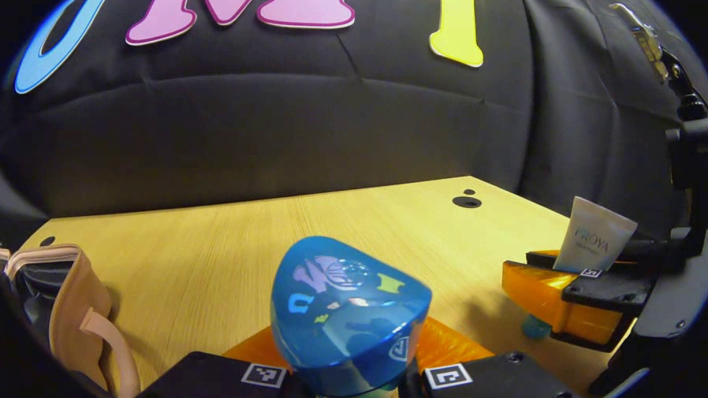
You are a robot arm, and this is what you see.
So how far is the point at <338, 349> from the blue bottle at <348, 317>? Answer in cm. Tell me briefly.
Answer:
Looks like 1.3 cm.
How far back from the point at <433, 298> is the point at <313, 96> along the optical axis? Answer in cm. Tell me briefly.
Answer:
14.9 cm.
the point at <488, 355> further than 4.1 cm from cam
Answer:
yes
